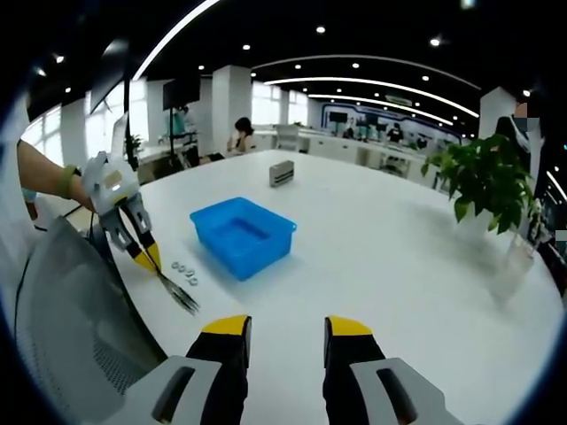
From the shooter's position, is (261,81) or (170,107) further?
(261,81)

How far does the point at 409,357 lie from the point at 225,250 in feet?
0.923

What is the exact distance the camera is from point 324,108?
5336 millimetres

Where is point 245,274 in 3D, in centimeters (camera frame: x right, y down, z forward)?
(-5.6, 6.6, 25.6)

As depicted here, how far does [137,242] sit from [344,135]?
5966mm

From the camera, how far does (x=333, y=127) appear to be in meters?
5.061

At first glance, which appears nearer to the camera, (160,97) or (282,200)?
(282,200)

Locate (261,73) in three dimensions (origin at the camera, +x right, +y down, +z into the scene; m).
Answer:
(-0.659, -4.278, 3.831)

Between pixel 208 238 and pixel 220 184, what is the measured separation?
0.380 metres

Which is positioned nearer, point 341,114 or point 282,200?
point 282,200

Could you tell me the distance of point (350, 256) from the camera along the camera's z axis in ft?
1.041

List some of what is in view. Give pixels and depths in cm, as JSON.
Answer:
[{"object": "tweezers", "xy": [178, 294], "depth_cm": 22.5}]

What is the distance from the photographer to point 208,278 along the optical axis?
25.8 centimetres

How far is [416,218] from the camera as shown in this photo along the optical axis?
46.4 centimetres

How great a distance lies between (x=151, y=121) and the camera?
2.926 meters

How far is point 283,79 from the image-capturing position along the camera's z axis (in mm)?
4250

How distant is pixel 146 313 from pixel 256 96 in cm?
590.9

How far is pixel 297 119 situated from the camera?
5.777m
